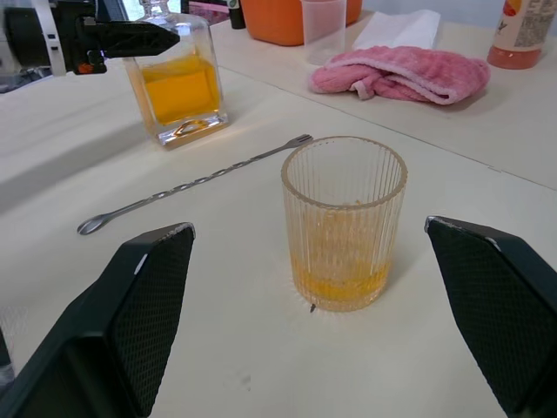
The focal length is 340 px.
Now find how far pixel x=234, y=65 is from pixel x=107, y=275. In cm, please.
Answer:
I'd say 59 cm.
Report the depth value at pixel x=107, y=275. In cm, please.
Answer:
It's 7 cm away.
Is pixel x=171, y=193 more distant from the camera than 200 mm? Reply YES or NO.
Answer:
YES
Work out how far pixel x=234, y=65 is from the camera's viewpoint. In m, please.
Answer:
About 0.59 m.
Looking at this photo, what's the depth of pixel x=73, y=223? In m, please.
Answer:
Around 0.32 m.
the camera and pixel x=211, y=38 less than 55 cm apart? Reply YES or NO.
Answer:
YES
